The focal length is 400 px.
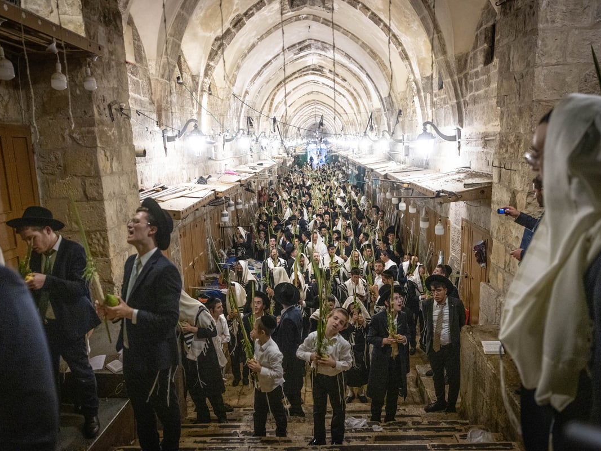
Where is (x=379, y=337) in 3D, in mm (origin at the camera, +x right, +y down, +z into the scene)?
(916, 1306, 4601)

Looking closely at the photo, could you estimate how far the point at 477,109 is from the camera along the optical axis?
7.91 metres

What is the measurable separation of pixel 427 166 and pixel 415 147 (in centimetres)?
132

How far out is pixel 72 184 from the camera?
15.3 ft

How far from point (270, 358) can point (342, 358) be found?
2.37ft

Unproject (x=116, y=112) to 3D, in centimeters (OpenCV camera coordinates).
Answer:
(-231, -142, 494)

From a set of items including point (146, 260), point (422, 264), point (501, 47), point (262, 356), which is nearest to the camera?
point (146, 260)

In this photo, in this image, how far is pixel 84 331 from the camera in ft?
9.69

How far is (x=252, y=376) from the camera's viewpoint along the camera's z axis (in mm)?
4039

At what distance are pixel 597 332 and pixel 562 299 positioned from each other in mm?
118

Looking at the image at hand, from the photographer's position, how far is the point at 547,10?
419cm

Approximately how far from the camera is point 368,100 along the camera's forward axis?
21608 millimetres

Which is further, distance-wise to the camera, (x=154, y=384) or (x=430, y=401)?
(x=430, y=401)

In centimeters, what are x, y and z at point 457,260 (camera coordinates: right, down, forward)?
(354, 80, 897)

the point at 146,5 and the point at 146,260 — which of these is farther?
the point at 146,5

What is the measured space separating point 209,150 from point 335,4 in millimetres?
6230

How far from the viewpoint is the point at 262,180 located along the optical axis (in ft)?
63.0

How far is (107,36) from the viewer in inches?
190

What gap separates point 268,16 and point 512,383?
13.3 metres

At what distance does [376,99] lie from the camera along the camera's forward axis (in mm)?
19248

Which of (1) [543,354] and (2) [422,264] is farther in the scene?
(2) [422,264]

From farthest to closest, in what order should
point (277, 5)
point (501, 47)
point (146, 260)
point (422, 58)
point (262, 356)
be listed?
point (277, 5) > point (422, 58) > point (501, 47) > point (262, 356) > point (146, 260)

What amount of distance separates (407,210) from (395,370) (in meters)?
10.3
